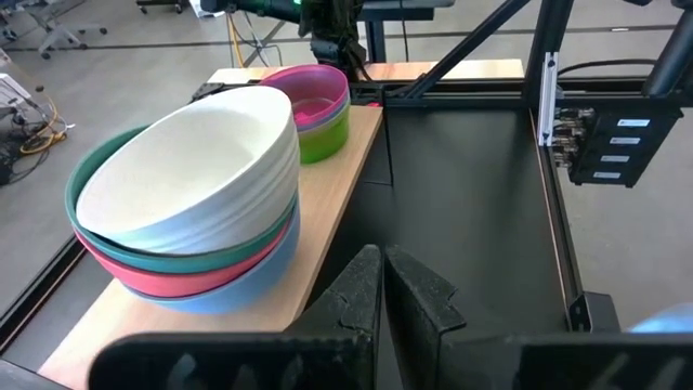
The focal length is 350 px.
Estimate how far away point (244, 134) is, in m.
0.26
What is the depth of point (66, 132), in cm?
259.0
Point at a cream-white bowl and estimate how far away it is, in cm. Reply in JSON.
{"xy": [165, 193], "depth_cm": 24.7}
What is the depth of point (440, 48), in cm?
241.7
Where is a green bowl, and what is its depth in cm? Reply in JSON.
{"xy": [321, 140], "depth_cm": 37.8}
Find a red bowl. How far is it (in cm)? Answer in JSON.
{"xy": [159, 285], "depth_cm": 20.7}
